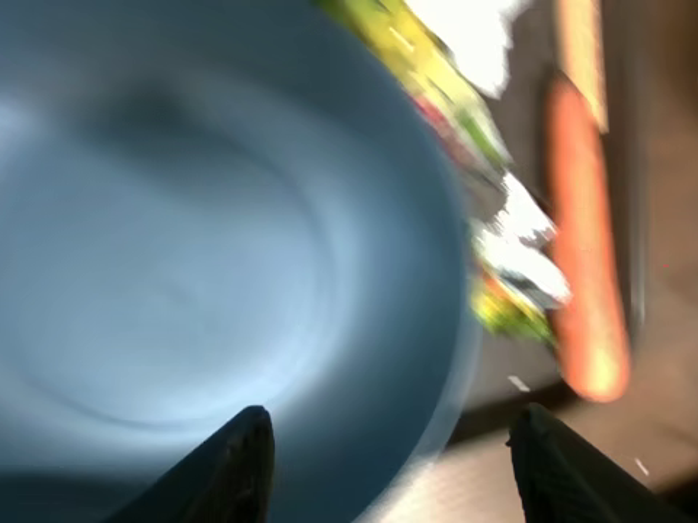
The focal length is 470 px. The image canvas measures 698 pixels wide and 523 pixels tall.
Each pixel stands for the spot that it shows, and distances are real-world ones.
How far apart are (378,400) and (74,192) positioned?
0.128 m

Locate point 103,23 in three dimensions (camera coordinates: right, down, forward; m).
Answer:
(-0.076, -0.075, 0.154)

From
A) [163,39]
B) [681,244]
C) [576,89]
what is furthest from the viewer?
[681,244]

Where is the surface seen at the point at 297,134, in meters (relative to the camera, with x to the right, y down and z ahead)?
(-0.018, -0.045, 0.170)

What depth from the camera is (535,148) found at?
0.628 feet

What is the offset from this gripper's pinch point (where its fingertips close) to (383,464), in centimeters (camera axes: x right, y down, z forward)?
(0.4, 3.8, 7.1)

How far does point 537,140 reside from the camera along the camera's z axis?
0.625 ft

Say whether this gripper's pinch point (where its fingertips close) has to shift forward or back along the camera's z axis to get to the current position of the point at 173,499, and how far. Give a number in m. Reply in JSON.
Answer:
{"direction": "back", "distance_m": 0.033}

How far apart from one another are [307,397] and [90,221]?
3.98 inches

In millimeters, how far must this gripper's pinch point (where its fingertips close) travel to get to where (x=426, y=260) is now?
81

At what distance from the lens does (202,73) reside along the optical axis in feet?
0.540

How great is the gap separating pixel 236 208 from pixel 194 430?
0.090m

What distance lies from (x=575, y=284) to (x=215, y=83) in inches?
6.20

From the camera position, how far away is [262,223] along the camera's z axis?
18.0 cm

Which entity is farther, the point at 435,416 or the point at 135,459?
the point at 135,459

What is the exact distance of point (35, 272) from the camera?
0.171 meters

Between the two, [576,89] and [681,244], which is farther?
[681,244]

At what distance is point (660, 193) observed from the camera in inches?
8.38

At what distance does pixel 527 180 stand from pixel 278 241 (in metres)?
0.106

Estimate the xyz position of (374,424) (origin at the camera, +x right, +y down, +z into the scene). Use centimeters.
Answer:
(1.0, 6.0, 17.4)

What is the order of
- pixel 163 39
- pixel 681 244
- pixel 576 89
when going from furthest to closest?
pixel 681 244, pixel 576 89, pixel 163 39

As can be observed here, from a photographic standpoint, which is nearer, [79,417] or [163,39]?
[163,39]

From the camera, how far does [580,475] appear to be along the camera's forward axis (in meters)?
0.062

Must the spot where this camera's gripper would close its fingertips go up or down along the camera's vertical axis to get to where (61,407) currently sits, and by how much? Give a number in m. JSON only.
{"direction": "down", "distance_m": 0.020}

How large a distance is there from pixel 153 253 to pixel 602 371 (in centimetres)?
18.6

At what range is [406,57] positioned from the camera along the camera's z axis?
169mm

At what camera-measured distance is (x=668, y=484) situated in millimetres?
258
